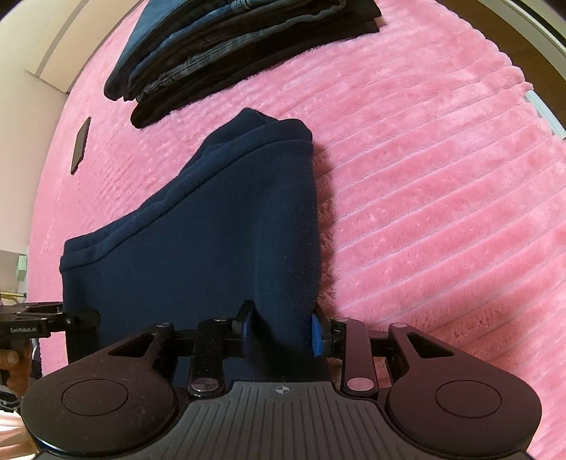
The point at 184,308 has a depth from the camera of 0.17 m.
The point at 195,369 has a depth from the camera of 0.06 m.
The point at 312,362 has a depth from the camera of 0.12 m.
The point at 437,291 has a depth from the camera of 0.13 m.
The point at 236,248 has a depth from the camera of 0.16 m.
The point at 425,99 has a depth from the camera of 0.15 m.
